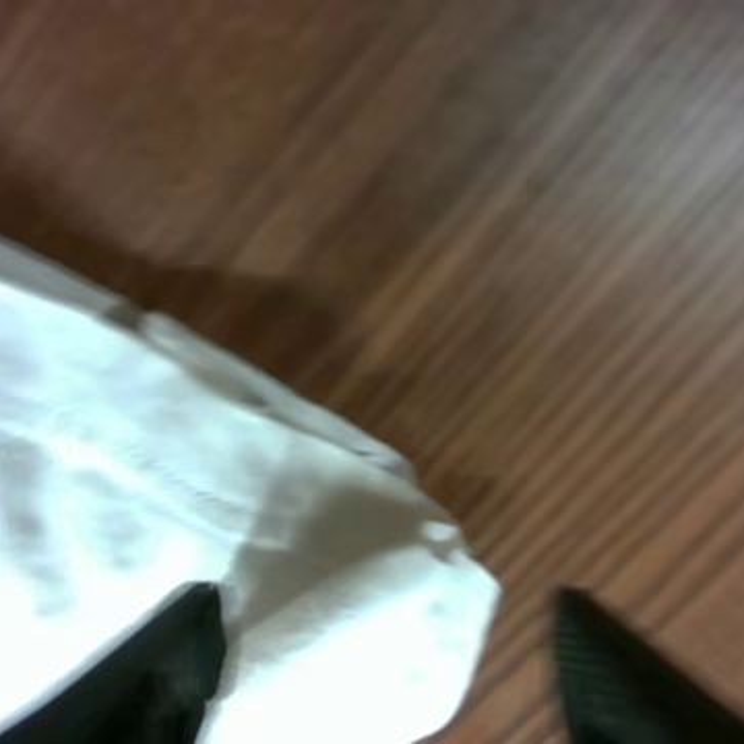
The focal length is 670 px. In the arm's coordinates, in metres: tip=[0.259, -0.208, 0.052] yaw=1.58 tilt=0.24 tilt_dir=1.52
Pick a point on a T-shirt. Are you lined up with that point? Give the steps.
T-shirt: at (42, 476)
Going straight down, the gripper lands at: (324, 411)
Gap right in the picture ≈ -0.058 m
Gap up in the picture ≈ -0.006 m
Picture right, in the arm's axes = (cos(yaw), sin(yaw)) = (cos(1.58), sin(1.58)) = (-0.009, 1.000)
Picture up, in the arm's axes = (-sin(yaw), cos(yaw)) = (-1.000, -0.009)
Move = gap right × picture right + gap up × picture up = -0.058 × (-0.009, 1.000) + (-0.006) × (-1.000, -0.009) = (0.007, -0.058) m
Goal = tip + move = (0.259, -0.208) + (0.007, -0.058) = (0.266, -0.266) m
Length of the move = √(0.007² + (-0.058)²) = 0.058 m
Lined up (within 0.02 m)? 0.058 ≥ 0.02, so no
